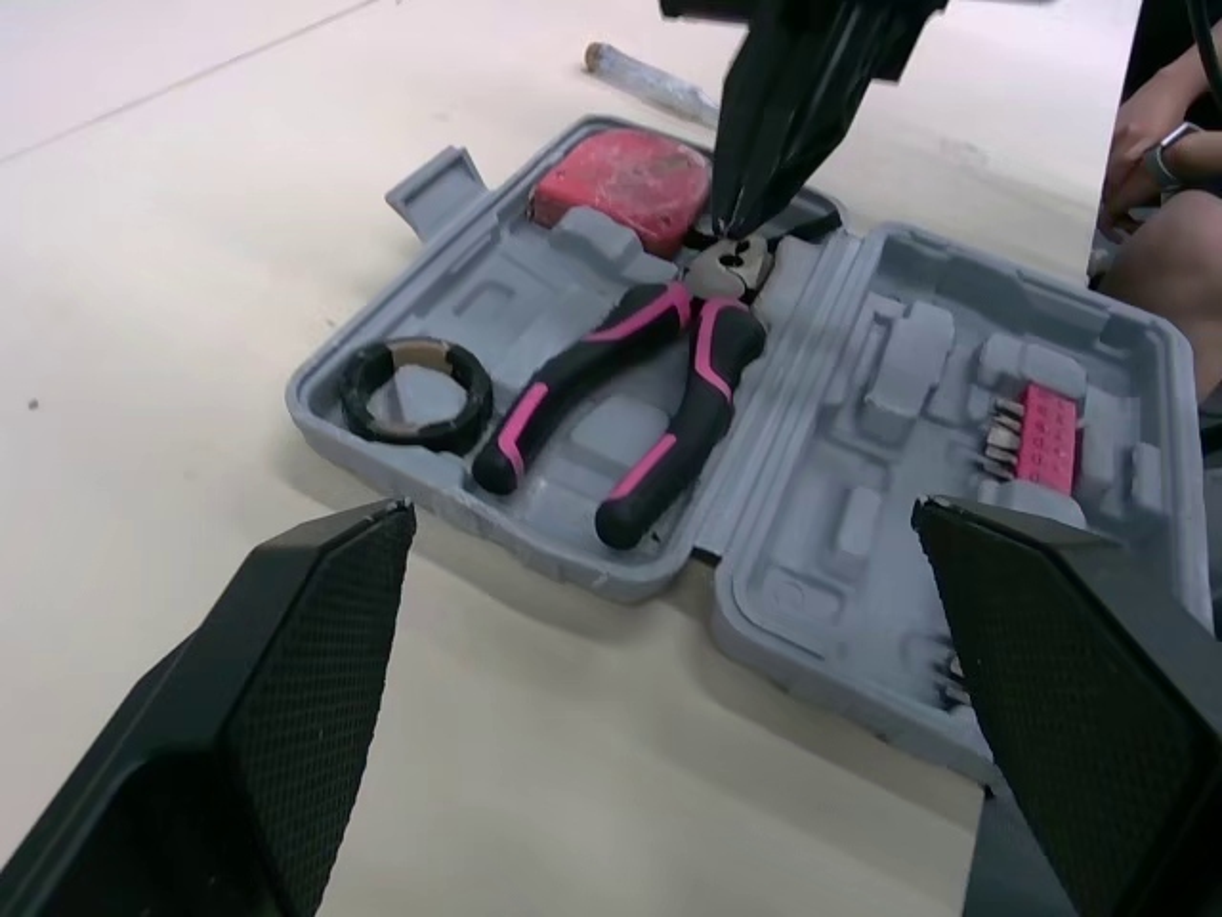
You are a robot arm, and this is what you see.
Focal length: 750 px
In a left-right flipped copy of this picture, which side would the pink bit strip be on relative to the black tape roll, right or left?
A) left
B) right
A) left
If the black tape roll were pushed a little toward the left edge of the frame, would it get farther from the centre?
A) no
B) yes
B) yes
